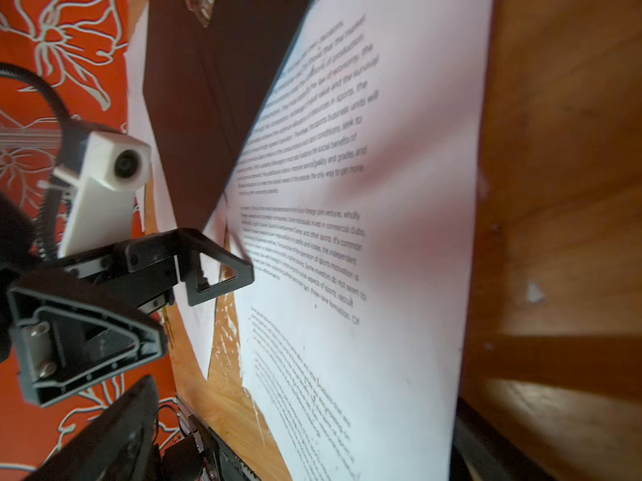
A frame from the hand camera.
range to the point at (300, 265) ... 16.4 centimeters.
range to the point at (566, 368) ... 8.1 centimeters.
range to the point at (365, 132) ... 11.3 centimeters.
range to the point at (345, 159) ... 12.4 centimeters.
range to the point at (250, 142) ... 18.6 centimeters.
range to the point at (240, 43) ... 17.3 centimeters.
